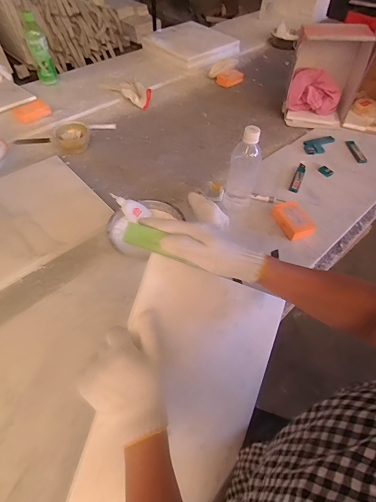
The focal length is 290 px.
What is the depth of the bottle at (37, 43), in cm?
100.4
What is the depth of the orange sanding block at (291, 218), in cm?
69.6
